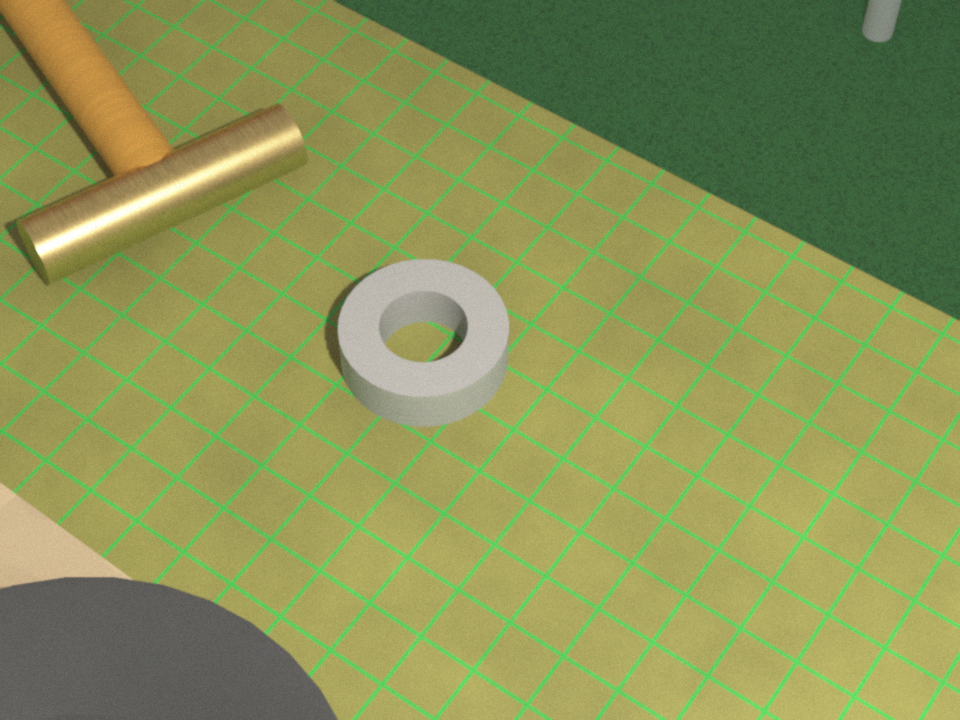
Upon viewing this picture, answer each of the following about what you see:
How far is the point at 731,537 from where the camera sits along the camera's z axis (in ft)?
1.976

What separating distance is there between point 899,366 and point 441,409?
0.170 metres

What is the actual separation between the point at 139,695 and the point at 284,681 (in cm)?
4.9

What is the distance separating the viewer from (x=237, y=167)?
671 millimetres

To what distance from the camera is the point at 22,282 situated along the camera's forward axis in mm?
665

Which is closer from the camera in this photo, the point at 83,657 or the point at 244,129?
the point at 83,657

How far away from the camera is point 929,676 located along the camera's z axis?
22.54 inches

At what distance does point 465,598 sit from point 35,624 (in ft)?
0.459

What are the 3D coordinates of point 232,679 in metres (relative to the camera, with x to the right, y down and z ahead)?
(-0.078, 0.101, 0.555)

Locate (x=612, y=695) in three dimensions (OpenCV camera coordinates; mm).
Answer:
(43, 108, 568)

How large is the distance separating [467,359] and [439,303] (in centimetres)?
3.2

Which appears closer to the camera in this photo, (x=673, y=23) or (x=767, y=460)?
(x=767, y=460)

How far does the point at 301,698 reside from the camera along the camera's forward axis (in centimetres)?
54.6

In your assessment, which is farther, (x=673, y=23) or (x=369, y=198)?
(x=673, y=23)

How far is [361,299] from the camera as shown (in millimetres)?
637

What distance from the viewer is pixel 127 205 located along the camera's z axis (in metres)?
0.656

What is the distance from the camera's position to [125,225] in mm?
656
